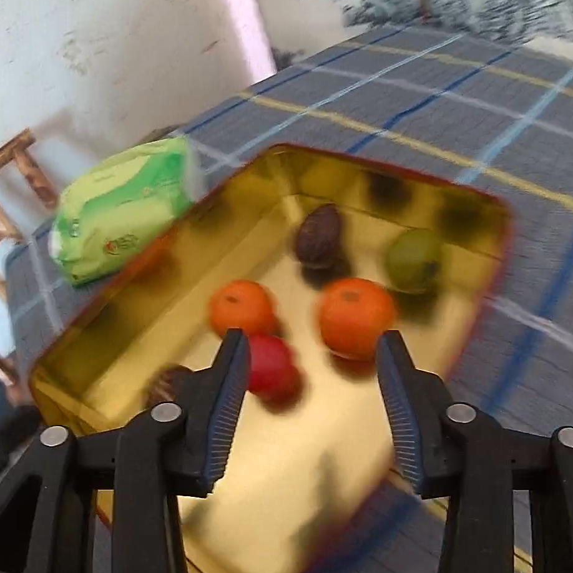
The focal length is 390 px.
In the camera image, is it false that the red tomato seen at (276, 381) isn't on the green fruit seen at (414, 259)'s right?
No.
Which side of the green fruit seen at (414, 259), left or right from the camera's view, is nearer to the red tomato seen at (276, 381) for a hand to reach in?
Left.
